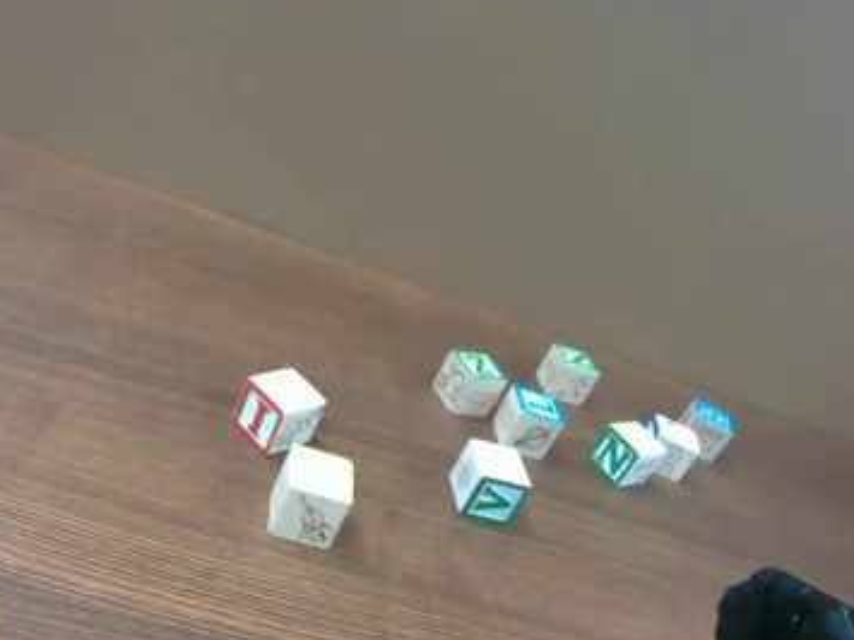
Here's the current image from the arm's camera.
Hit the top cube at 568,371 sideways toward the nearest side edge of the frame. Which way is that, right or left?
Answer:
right
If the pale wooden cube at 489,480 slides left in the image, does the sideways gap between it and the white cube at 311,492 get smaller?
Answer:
yes
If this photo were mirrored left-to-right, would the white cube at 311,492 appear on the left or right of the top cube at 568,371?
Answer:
right
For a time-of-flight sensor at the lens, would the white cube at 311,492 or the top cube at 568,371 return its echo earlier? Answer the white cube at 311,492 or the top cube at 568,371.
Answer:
the white cube
